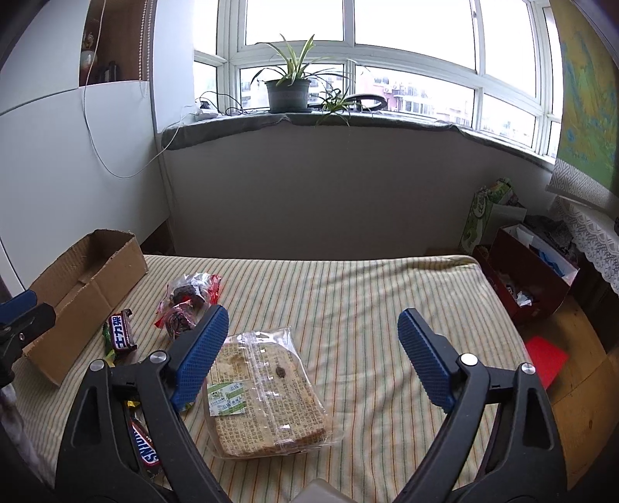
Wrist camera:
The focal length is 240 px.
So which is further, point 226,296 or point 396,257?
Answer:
point 396,257
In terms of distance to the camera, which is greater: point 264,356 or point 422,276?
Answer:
point 422,276
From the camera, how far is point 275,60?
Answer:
42.7 inches
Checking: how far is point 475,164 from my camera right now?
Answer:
24.8 inches
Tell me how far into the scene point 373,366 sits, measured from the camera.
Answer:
8.1 inches
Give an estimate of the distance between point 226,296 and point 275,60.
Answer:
55.1 inches
